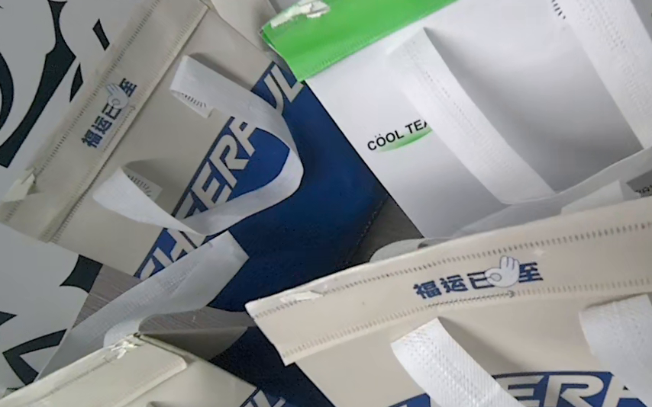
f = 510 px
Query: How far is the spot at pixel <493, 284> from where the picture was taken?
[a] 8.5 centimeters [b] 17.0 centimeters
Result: b
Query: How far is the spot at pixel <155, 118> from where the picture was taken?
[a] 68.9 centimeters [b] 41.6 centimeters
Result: b
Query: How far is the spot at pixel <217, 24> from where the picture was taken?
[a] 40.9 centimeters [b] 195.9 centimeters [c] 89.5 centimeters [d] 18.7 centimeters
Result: a
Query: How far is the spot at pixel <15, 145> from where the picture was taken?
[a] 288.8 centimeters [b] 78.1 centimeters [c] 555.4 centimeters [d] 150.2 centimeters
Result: b
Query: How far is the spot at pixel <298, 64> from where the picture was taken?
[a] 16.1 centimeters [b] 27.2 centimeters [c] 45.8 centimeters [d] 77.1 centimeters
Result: b
